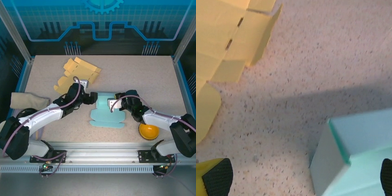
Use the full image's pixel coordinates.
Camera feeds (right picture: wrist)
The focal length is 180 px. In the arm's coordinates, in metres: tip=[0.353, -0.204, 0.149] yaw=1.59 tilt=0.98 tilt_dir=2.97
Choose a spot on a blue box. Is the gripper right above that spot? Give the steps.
Blue box: pixel (378, 135)
Going straight down, the gripper lands at: (276, 183)
Gap right in the image: about 0.069 m
Gap up in the image: about 0.033 m
Image right, in the arm's axes = (cos(yaw), sin(yaw)) = (cos(1.59), sin(1.59)) = (-0.019, 1.000)
Image up, in the arm's axes = (-sin(yaw), cos(yaw)) = (-1.000, -0.019)
Move = gap right * image right + gap up * image up = 0.069 * (-0.019, 1.000) + 0.033 * (-1.000, -0.019) = (-0.034, 0.068) m
New position = tip + move = (0.353, -0.204) + (-0.034, 0.068) = (0.319, -0.136) m
Distance to move = sqrt((-0.034)^2 + 0.068^2) = 0.076 m
Lined up (within 0.02 m)? 0.076 >= 0.02, so no
